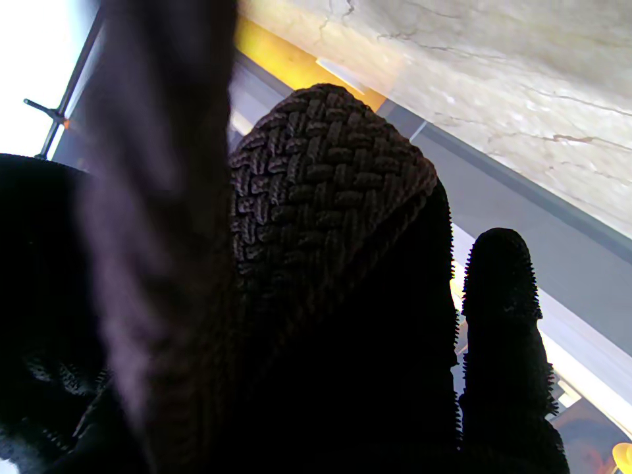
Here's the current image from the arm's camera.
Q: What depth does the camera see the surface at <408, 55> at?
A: 0.302 metres
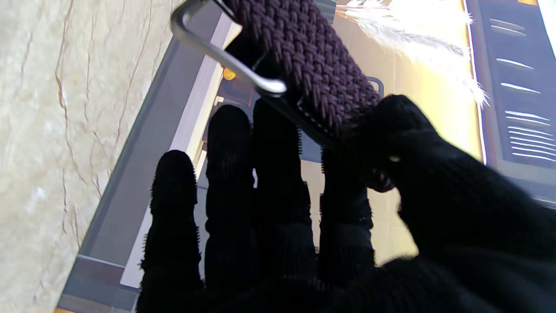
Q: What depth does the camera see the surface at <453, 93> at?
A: 0.466 metres
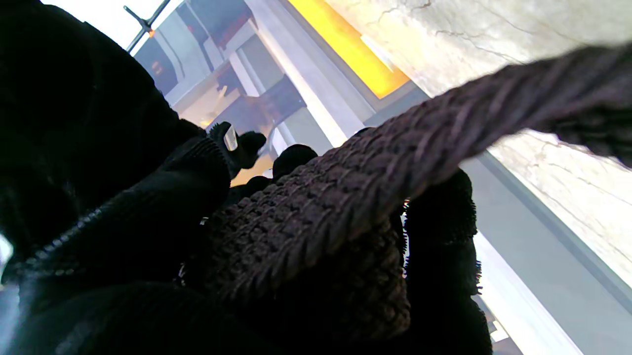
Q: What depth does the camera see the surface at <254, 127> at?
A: 0.601 metres
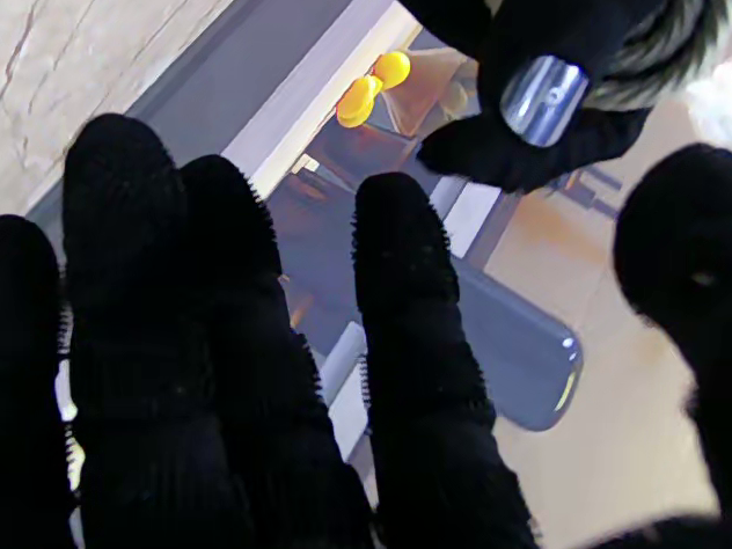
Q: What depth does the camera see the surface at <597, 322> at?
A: 0.484 metres
